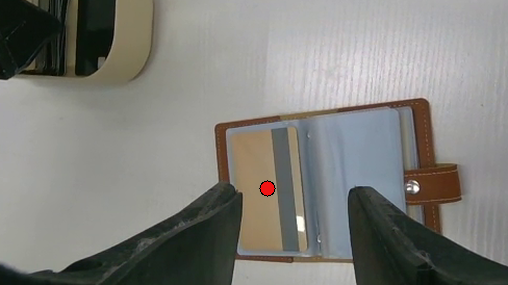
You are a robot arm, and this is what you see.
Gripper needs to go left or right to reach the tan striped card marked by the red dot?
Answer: left
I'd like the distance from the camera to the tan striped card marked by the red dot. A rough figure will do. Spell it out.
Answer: twenty-eight centimetres
